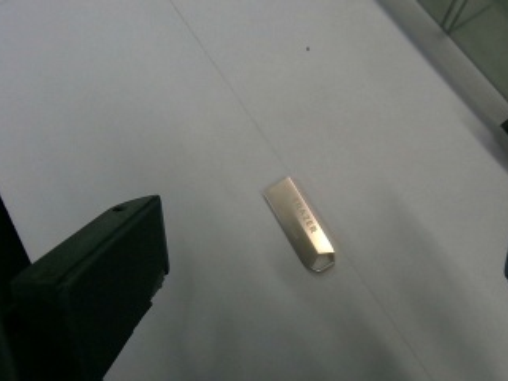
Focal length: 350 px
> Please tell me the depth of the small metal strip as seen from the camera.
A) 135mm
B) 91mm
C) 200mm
A)
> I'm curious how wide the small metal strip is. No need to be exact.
14mm
